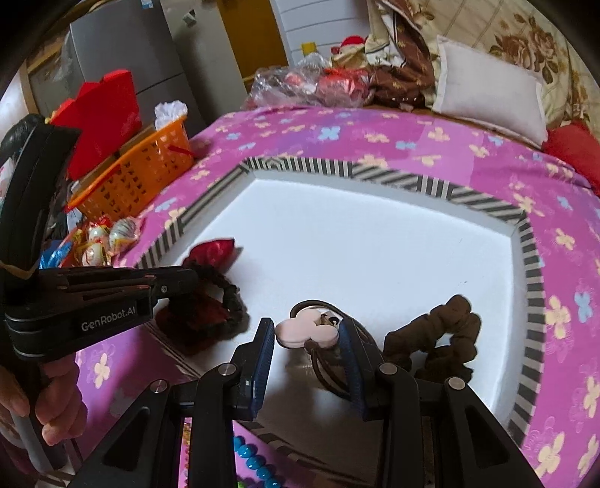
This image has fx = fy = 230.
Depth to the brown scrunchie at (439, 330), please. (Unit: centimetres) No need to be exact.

11 centimetres, roughly.

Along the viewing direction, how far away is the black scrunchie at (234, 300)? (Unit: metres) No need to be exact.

The camera is 0.17 metres from the black scrunchie at (234, 300).

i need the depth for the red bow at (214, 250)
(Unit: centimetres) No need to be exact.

Maybe 20 centimetres.

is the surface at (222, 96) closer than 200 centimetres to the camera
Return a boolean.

true

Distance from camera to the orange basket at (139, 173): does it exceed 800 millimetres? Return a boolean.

false

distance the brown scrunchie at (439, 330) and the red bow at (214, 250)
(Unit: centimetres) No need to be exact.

Estimated: 19 centimetres.

